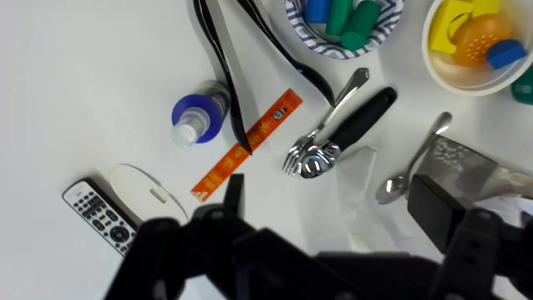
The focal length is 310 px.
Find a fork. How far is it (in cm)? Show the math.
Position in the image: (291, 167)
Edges: (285, 172), (363, 68)
Span in pixels = sqrt((363 - 285)^2 + (172 - 68)^2) = 130 px
True span ≈ 19.2 cm
Distance from the camera = focal length * true span / span in pixels = 310 * 19.2 / 130 = 45.8 cm
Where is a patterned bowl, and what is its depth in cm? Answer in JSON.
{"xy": [330, 49], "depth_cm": 39.9}
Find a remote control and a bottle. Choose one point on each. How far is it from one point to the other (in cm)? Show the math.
Remote control: at (85, 197), depth ≈ 45.4 cm
Bottle: at (200, 108), depth ≈ 30.2 cm
Offset in the image plane ≈ 23.2 cm
Depth offset = 45.4 - 30.2 = 15.2 cm
Straight-line distance = sqrt(offset in the image plane^2 + depth offset^2) = sqrt(23.2^2 + 15.2^2) = 27.7 cm
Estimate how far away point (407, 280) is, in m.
0.086
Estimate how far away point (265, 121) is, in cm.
46.2
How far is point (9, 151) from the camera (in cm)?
45.8
